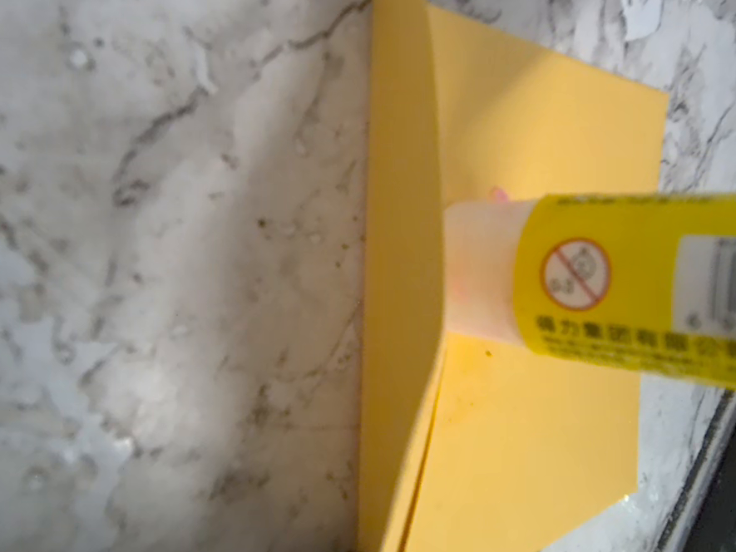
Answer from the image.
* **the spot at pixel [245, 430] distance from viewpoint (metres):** 0.084
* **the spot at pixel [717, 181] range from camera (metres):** 0.209
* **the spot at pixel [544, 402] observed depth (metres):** 0.137
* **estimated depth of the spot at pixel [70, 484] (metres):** 0.068
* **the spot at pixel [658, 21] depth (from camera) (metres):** 0.164
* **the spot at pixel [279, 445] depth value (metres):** 0.089
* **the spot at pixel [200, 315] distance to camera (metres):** 0.077
